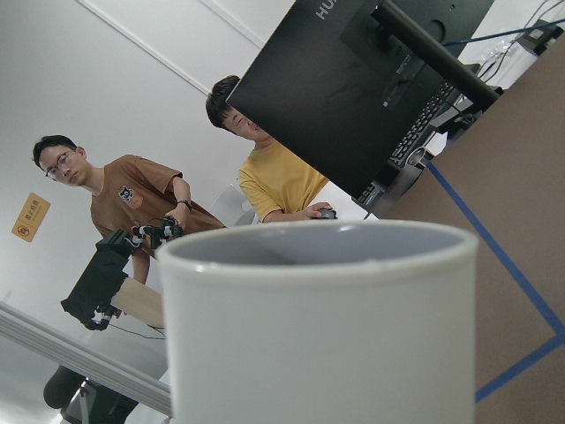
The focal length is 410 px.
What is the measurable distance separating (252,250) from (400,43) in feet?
2.27

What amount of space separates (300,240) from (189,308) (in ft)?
0.32

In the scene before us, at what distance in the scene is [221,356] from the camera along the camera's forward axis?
0.348 ft

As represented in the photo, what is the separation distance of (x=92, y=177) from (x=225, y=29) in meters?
1.14

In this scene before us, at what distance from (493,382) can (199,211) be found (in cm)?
188.9

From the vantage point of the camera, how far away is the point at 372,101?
2.517 feet

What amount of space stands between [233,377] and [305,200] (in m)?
1.45

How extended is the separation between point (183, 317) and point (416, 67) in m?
0.78

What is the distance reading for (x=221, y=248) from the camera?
18.4cm

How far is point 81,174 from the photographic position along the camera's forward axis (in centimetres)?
202.6

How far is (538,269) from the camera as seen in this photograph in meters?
0.41

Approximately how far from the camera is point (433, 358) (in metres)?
0.12

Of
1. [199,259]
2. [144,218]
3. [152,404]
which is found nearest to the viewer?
[199,259]

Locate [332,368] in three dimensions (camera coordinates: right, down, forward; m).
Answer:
(0.012, 0.039, 0.101)

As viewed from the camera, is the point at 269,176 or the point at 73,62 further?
the point at 73,62

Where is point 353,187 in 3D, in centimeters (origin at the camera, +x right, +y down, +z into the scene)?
(13.7, -4.5, 79.7)

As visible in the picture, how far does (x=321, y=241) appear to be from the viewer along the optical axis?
202 millimetres

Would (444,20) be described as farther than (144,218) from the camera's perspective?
No

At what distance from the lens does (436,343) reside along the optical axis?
0.381ft

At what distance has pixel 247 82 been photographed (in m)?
0.71

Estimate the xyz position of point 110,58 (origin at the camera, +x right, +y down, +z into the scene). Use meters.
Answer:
(-1.035, -0.910, 2.442)

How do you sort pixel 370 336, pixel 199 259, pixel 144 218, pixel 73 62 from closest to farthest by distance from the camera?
1. pixel 370 336
2. pixel 199 259
3. pixel 144 218
4. pixel 73 62

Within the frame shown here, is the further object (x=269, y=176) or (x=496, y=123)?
(x=269, y=176)
